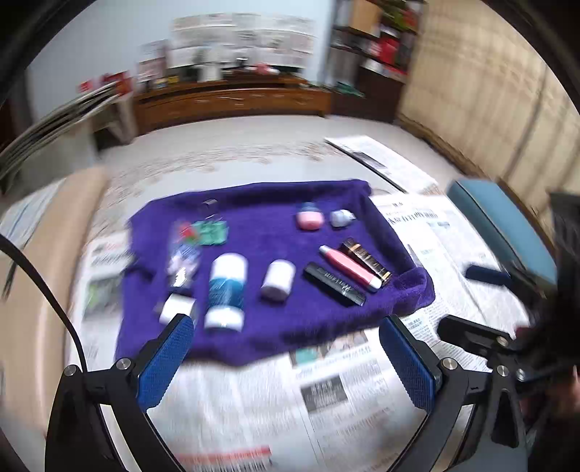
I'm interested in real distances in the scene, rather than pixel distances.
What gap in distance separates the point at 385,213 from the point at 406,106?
2.737 m

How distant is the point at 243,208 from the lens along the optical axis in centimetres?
31.7

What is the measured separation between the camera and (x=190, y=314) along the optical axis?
191 millimetres

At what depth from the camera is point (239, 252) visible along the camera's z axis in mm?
270

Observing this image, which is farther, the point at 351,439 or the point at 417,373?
the point at 351,439

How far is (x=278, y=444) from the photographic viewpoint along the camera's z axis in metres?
0.147

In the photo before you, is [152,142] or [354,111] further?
[354,111]

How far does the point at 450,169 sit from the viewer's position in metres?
1.731

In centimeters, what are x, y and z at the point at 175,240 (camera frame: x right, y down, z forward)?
(-12.2, -1.3, 22.4)

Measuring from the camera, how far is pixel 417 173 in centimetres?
50.0

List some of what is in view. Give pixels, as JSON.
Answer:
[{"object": "clear bottle", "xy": [183, 254]}]

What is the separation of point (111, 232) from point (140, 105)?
1.814 metres

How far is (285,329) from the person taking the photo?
185mm

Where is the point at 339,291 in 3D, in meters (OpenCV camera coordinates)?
(0.058, 0.042, 0.238)

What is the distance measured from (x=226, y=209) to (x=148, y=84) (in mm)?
1936

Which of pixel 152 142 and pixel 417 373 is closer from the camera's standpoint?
pixel 417 373

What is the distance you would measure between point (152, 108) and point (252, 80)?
0.883 metres

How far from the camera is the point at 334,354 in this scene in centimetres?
20.8
